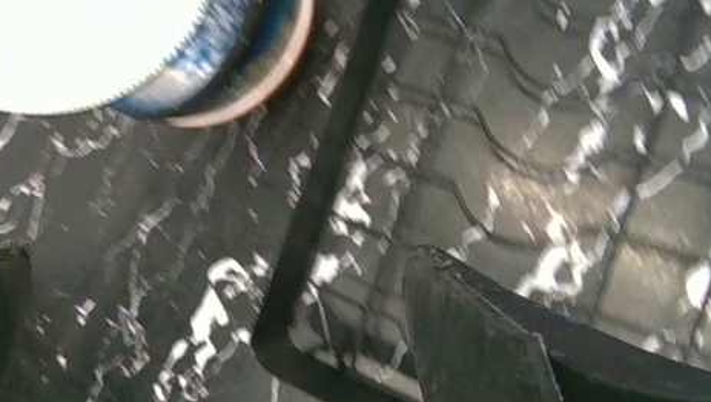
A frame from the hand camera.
When the spot at pixel (243, 46) and the spot at pixel (83, 92) are compared by camera distance, the farther is the spot at pixel (243, 46).
In this photo, of the spot at pixel (19, 14) and the spot at pixel (433, 19), the more distant one is the spot at pixel (433, 19).
Looking at the spot at pixel (690, 379) and the spot at pixel (76, 17), what sits nearer the lens is the spot at pixel (690, 379).
The camera is separated from the spot at pixel (539, 36) by 0.339 meters.
The distance from the spot at pixel (690, 379) to the spot at pixel (19, 14) is 0.176 meters.
